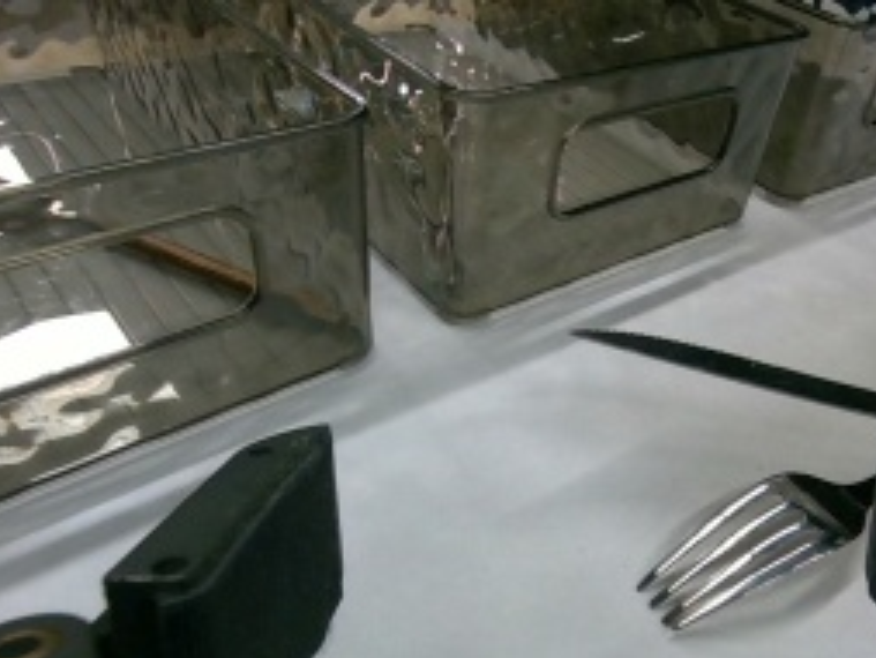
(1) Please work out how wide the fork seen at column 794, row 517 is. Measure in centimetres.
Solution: 2.3 centimetres
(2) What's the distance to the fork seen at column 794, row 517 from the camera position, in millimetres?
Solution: 183 millimetres
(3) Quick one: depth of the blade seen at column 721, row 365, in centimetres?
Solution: 22.9 centimetres
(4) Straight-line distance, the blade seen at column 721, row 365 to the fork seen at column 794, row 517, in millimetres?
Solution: 61 millimetres
